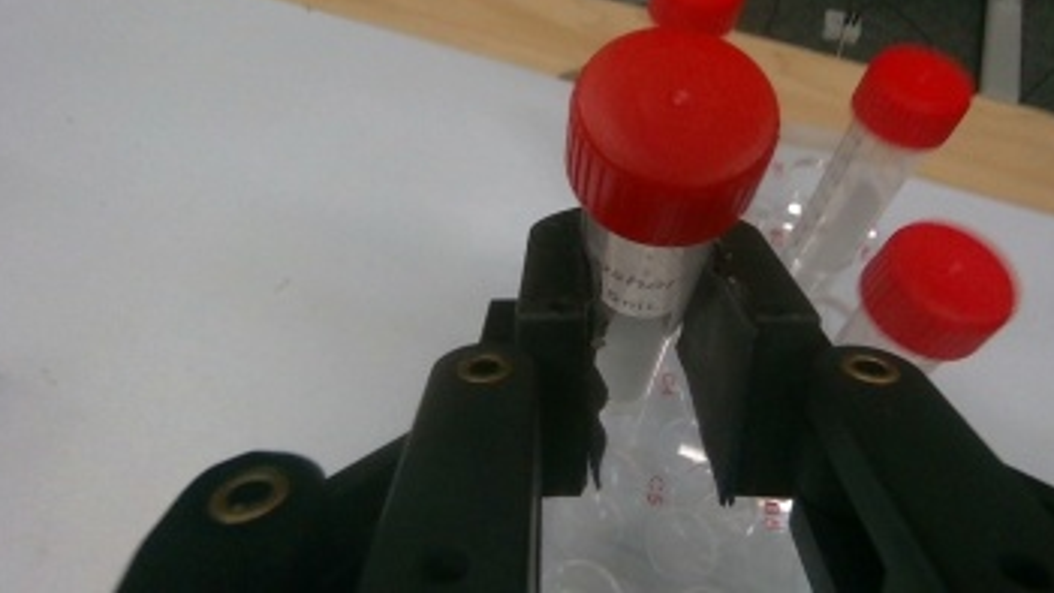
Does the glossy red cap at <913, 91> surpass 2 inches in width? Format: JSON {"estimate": false}
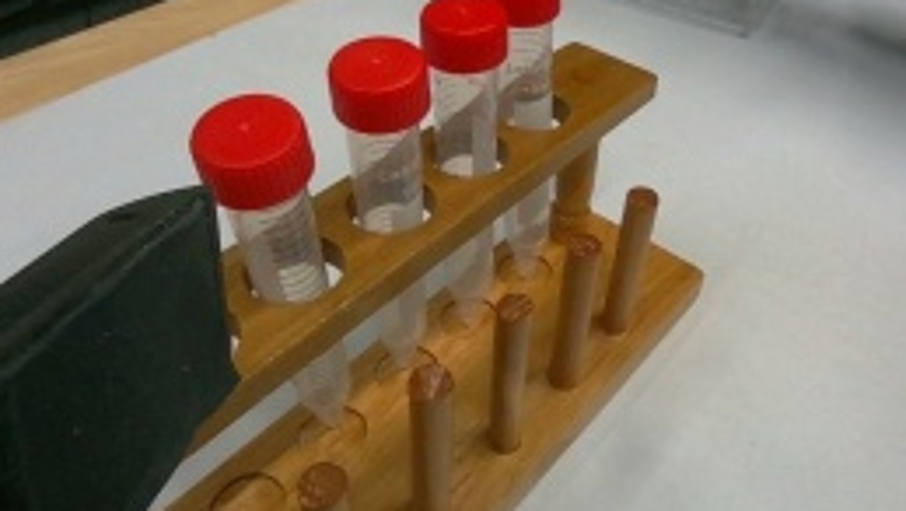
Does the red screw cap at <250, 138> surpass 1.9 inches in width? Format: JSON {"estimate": false}
